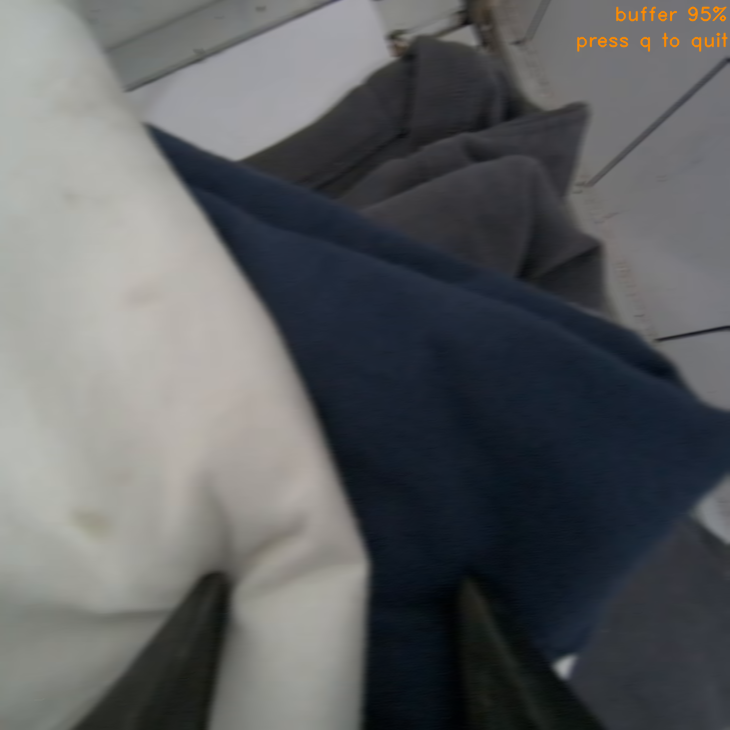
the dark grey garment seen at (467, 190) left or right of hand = Right.
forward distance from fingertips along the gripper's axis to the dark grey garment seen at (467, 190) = 7.8cm.
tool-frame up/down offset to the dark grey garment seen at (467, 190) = 7.4cm up.
